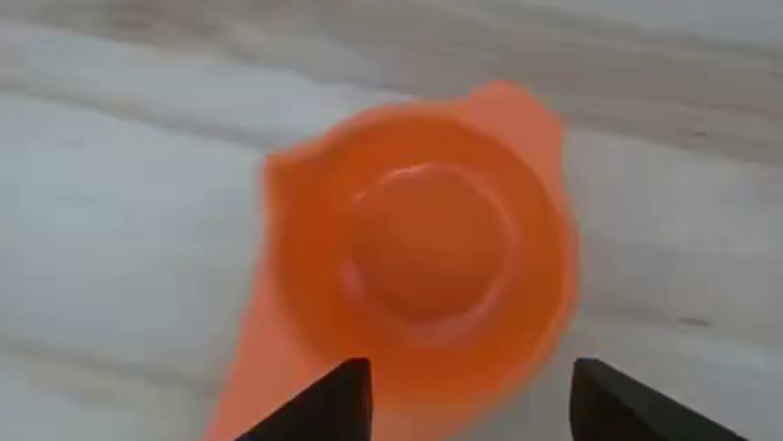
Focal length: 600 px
Q1. Along the gripper's pointing direction, would the orange measuring cup lie beyond a 9 cm advance?
A1. no

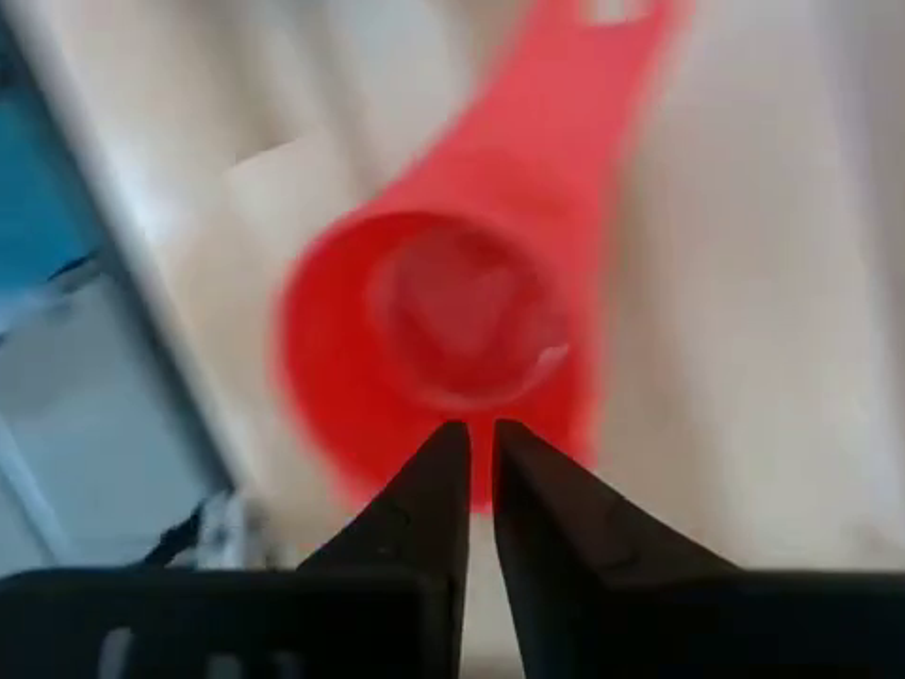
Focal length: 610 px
Q2. Along the gripper's pointing direction, would the red measuring cup lie beyond a 5.8 cm advance?
A2. yes

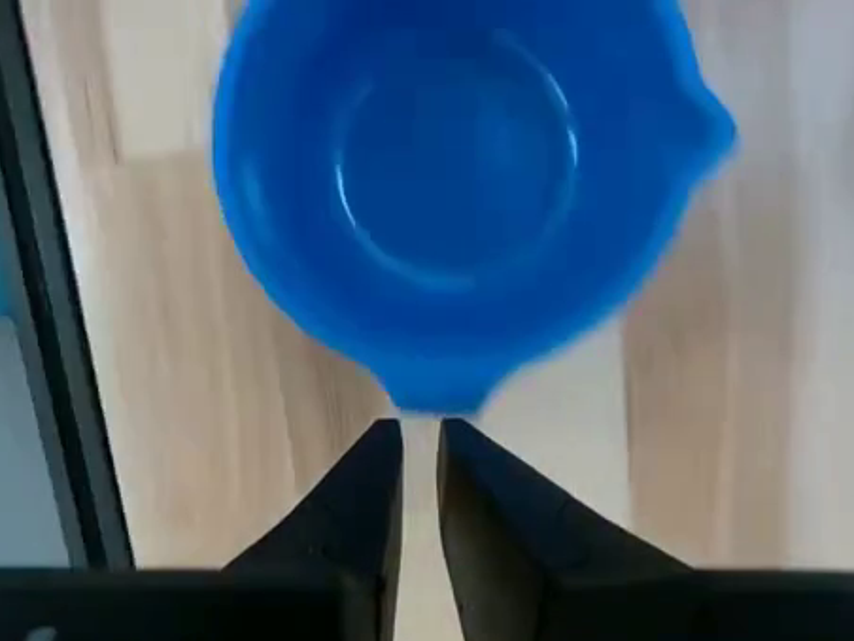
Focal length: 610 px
Q3. Along the gripper's pointing direction, would the darker blue cup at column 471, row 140 lie beyond a 7 cm advance?
A3. no

